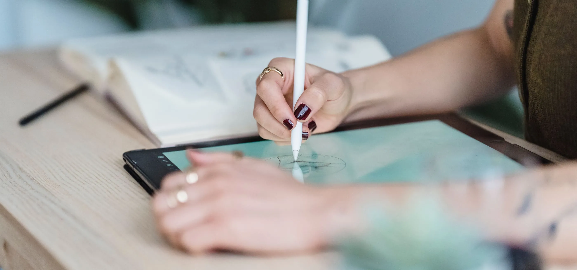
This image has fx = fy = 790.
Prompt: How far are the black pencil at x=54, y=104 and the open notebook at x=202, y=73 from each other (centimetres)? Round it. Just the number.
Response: 13

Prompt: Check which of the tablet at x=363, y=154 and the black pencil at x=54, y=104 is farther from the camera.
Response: black pencil

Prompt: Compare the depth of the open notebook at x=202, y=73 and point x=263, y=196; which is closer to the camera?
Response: point x=263, y=196

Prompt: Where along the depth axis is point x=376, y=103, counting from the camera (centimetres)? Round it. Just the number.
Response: 68

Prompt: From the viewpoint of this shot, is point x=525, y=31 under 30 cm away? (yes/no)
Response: no

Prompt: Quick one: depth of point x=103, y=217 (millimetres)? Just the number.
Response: 500

